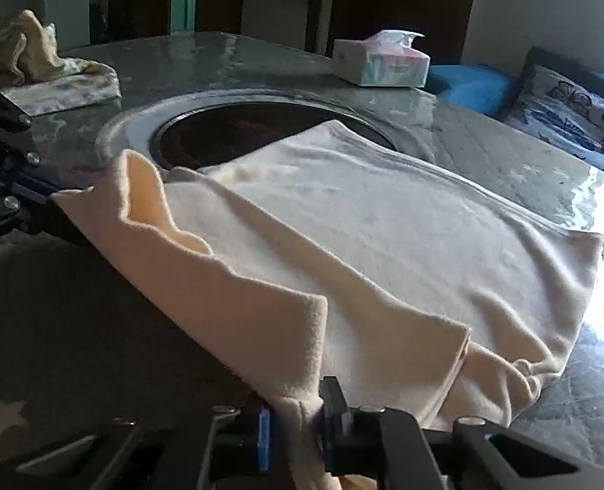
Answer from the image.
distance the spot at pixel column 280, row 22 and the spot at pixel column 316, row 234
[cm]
~277.2cm
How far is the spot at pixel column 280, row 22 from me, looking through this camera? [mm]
~2668mm
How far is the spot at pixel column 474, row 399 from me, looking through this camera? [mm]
~165mm
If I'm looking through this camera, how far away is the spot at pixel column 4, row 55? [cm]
~49.8cm
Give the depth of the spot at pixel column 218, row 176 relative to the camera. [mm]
~330mm
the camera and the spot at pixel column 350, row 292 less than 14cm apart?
no
